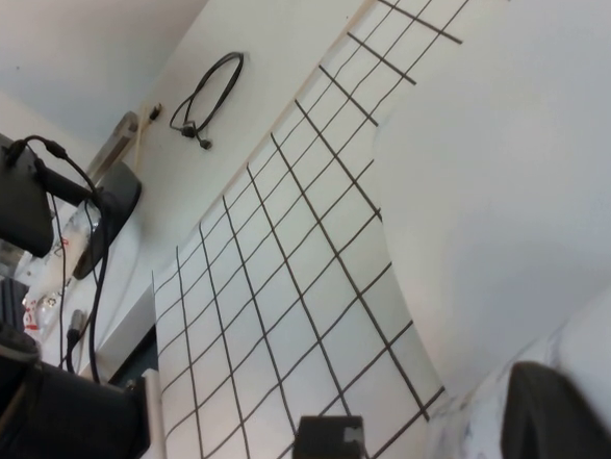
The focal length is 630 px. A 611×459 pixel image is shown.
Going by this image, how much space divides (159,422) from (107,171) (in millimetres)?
715

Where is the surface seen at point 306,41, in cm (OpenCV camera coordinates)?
(0.1, -21.0, 71.0)

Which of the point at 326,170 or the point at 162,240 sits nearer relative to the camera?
the point at 326,170

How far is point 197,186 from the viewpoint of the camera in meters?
0.756

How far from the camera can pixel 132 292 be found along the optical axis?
0.746 meters

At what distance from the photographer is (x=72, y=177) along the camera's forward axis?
1.073 metres

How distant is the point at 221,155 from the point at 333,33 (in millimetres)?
191

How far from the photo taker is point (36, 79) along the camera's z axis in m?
1.314

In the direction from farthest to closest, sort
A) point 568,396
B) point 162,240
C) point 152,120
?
point 152,120
point 162,240
point 568,396

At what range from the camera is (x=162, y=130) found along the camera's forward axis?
100.9cm

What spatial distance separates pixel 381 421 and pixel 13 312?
974 millimetres

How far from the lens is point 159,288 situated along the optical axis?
0.686 m

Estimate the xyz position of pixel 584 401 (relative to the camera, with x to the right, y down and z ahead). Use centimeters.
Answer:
(4.4, 2.7, 9.9)

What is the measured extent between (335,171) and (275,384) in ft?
0.593

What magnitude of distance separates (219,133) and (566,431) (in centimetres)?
72.8

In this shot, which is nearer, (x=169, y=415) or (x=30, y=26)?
(x=169, y=415)

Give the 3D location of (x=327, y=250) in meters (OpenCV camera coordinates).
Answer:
(0.016, 0.015, 0.464)

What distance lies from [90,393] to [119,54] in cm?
97.4

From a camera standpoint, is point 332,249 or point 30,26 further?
point 30,26

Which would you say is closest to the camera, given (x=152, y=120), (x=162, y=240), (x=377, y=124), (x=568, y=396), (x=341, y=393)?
(x=568, y=396)

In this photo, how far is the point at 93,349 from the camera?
75.3 centimetres

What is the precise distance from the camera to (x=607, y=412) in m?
0.097

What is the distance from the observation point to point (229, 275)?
0.569 meters
